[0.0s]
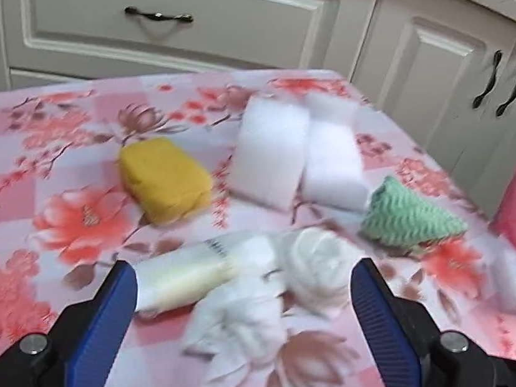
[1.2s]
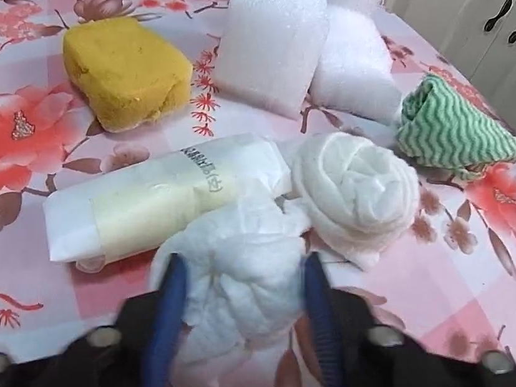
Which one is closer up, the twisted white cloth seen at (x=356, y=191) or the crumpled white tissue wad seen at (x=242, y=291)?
crumpled white tissue wad

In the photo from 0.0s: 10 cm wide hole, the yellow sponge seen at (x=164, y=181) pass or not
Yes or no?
Yes

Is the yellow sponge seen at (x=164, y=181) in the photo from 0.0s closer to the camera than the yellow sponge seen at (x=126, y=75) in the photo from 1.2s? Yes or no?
No

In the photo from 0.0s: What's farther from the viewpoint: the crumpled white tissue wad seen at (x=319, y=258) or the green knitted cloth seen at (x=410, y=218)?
green knitted cloth

